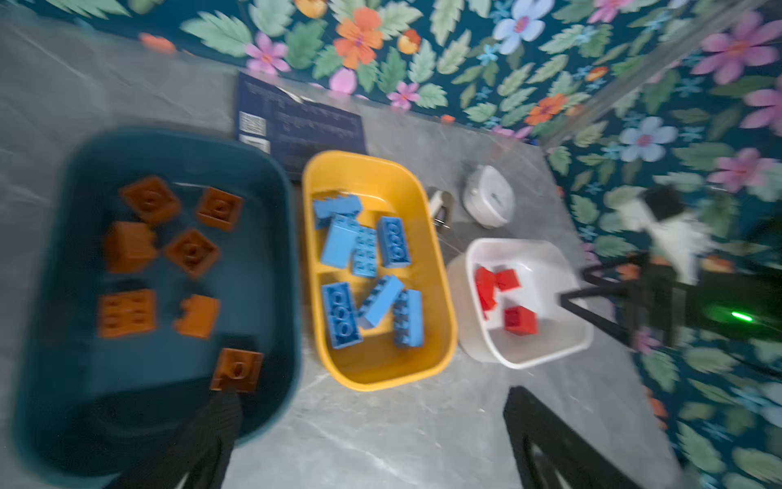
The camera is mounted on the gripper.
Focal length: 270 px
EE-frame delta to the yellow tub located at (368, 162)	left 1 inch / up 1 inch / forward 11 inches
the teal tub located at (283, 254) distance from fingertips	8 inches
